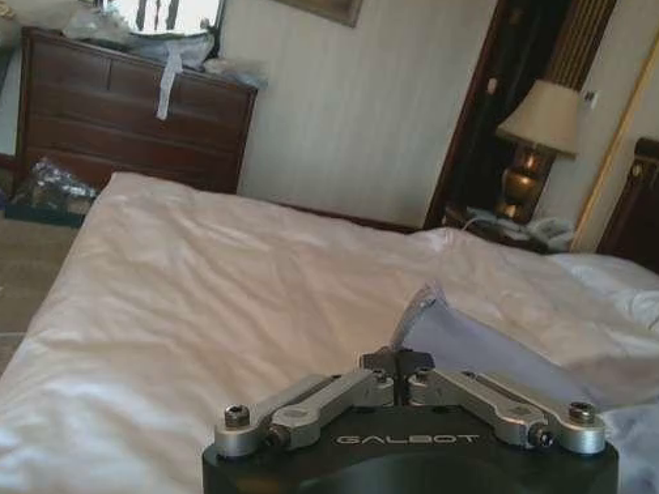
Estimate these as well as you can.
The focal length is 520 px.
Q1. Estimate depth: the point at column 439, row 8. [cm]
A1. about 355.5 centimetres

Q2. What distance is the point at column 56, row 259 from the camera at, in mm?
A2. about 2365 millimetres

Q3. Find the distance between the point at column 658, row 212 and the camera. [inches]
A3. about 83.5 inches

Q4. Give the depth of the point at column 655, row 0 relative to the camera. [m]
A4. about 2.330 metres

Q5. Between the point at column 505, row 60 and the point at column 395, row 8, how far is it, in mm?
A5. about 891 millimetres

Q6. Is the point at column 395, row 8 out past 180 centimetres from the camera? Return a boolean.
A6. true

